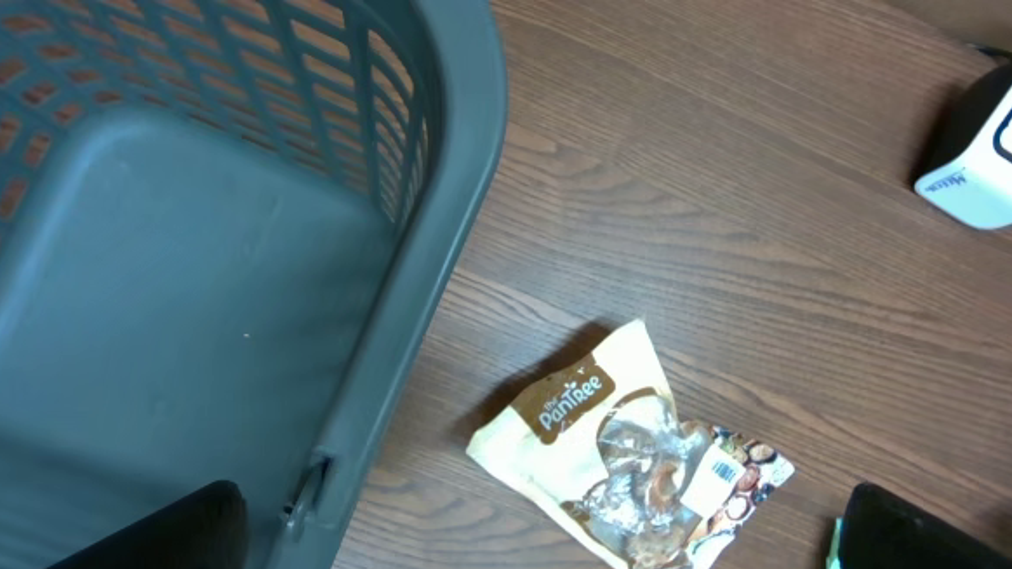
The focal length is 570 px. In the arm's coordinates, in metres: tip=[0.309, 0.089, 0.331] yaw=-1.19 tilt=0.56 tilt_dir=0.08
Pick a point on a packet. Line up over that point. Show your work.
Packet: pixel (647, 481)
Where the gripper would land: (452, 392)
Gap right in the image ≈ 0.142 m
Gap up in the image ≈ -0.062 m
Image right, in the arm's axes = (cos(yaw), sin(yaw)) = (cos(-1.19), sin(-1.19)) = (0.372, -0.928)
Image up, in the arm's axes = (-sin(yaw), cos(yaw)) = (0.928, 0.372)
Move = gap right · image right + gap up · image up = 0.142 · (0.372, -0.928) + (-0.062) · (0.928, 0.372) = (-0.005, -0.155) m
New position = tip + move = (0.309, 0.089) + (-0.005, -0.155) = (0.304, -0.066) m
Distance to move = √((-0.005)² + (-0.155)²) = 0.155 m
Already lined up (within 0.02 m)? 0.155 ≥ 0.02, so no
